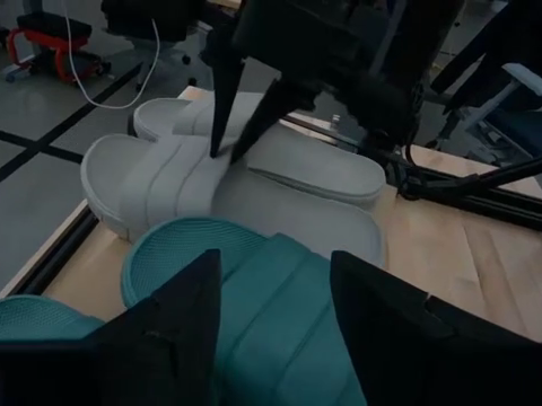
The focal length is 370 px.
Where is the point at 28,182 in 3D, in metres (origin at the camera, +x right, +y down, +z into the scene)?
(-1.129, -0.098, 1.609)

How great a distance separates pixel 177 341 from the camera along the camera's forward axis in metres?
0.061

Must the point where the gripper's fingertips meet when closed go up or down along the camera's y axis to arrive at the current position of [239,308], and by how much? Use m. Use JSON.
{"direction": "down", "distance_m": 0.035}

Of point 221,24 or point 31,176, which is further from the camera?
point 31,176

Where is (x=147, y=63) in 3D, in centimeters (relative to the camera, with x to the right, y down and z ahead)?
(-89.6, -100.7, 257.7)

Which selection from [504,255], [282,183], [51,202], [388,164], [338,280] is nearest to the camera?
[338,280]

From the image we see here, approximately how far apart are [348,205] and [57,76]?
8.641 feet

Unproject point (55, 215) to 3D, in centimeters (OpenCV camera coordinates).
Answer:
(-92.9, 5.6, 150.2)

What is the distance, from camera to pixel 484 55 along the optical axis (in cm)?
205.1

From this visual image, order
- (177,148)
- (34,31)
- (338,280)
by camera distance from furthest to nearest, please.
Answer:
(34,31), (177,148), (338,280)

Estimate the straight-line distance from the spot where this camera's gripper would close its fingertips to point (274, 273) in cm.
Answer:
10.2

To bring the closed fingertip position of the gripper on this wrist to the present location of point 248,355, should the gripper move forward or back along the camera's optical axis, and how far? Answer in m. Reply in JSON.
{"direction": "forward", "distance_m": 0.065}

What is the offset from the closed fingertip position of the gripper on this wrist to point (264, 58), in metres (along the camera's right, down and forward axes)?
(-0.005, -0.097, 0.086)

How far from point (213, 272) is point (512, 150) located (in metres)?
2.262

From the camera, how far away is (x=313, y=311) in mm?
199

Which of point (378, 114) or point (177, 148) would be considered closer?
point (378, 114)

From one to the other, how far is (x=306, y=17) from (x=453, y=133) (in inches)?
98.19

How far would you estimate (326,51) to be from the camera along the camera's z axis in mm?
190

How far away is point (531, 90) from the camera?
194.9 cm

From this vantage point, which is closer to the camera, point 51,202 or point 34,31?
point 51,202

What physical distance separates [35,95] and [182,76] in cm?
100.6

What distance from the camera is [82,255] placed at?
0.432 metres

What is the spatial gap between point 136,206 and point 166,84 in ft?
8.322

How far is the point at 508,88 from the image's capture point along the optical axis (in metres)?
1.904

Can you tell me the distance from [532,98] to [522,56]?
236mm

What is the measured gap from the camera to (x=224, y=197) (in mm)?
317

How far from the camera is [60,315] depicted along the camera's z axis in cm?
19.9
